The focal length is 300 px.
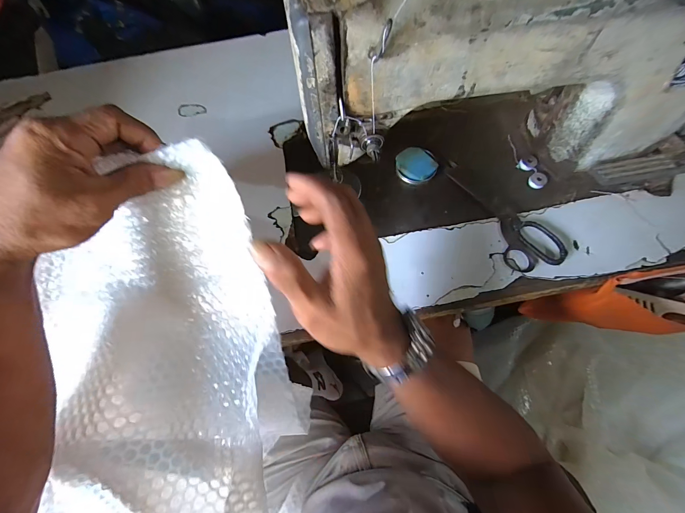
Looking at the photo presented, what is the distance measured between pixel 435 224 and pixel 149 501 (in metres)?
0.413

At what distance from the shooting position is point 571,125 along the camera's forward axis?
344 mm

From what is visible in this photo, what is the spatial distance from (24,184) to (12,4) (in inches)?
30.87

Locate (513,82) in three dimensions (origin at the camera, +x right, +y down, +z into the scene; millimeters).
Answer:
(144, -146, 250)

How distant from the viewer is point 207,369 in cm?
30.7

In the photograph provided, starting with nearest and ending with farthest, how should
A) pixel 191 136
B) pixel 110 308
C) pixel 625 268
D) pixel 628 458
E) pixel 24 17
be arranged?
pixel 110 308, pixel 625 268, pixel 191 136, pixel 24 17, pixel 628 458

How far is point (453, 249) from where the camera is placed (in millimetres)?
372

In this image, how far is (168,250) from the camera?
0.959 feet

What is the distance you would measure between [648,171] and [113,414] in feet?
1.994

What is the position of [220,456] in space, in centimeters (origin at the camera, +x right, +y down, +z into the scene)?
(-12.1, 19.9, 29.6)

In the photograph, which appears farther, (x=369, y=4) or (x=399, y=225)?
(x=399, y=225)

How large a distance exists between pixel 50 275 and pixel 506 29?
445 mm

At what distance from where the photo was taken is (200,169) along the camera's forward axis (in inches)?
9.79

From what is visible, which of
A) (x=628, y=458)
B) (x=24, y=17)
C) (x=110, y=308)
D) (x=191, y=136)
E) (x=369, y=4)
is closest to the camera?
(x=369, y=4)

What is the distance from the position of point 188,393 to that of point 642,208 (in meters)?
0.577

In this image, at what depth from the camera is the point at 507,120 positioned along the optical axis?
17.37 inches

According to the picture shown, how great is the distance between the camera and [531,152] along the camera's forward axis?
41.1cm

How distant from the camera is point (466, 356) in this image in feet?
1.774

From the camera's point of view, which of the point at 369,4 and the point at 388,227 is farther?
the point at 388,227

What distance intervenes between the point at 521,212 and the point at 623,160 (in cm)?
12.3

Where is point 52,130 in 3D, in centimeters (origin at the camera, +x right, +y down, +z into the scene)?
(-18.6, -8.1, 19.2)

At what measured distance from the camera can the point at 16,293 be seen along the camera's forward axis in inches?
8.20

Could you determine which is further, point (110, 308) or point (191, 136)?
point (191, 136)
